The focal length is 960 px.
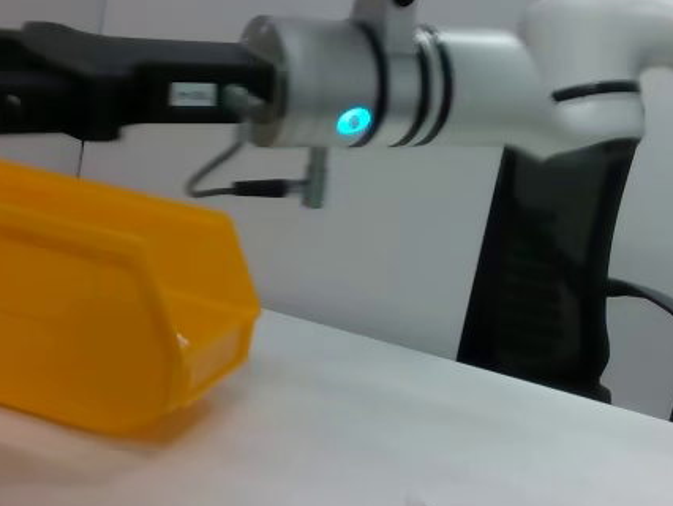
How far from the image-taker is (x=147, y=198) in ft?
2.126

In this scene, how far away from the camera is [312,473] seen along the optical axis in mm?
562

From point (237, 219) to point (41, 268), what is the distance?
391 mm

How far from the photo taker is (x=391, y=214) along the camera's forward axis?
34.95 inches

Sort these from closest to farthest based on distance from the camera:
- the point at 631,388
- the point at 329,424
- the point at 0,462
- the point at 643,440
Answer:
the point at 0,462
the point at 329,424
the point at 643,440
the point at 631,388

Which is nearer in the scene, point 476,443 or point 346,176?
point 476,443

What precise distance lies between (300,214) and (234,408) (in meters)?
0.302

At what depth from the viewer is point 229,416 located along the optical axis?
62.1 centimetres

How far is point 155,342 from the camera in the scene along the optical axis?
0.526 m

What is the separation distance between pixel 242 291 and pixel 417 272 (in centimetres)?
28.3

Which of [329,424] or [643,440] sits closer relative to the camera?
[329,424]

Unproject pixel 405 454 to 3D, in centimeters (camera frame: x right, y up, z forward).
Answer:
(4.4, -12.8, 61.6)

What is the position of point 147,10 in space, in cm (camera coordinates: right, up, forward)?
(-17.8, 22.9, 90.5)

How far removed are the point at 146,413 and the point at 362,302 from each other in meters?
0.390

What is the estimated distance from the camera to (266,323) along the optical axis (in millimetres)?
850

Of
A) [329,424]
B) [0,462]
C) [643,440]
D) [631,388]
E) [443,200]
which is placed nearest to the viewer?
[0,462]

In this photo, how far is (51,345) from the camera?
0.545m

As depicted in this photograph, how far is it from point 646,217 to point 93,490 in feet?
7.508

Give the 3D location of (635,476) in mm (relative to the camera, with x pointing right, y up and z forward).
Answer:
(203, -152, 662)

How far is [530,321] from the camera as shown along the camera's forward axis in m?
1.903

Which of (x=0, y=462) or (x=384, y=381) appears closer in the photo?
(x=0, y=462)

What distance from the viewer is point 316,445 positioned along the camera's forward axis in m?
0.606

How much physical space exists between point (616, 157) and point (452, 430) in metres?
1.333
